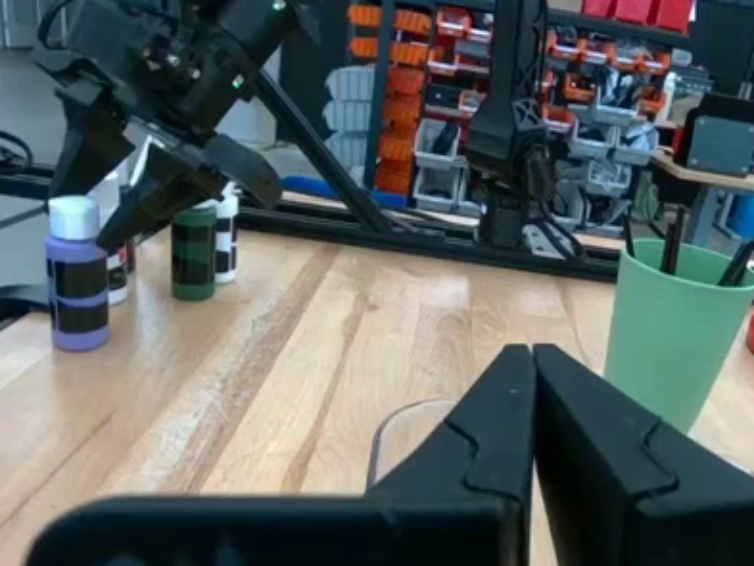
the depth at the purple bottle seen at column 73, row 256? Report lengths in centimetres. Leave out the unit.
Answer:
38.1
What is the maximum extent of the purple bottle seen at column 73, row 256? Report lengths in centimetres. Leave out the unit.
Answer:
10.1
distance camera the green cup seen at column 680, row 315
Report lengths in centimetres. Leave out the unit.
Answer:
36.2
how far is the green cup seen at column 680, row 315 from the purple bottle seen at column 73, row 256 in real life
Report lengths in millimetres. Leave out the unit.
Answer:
368
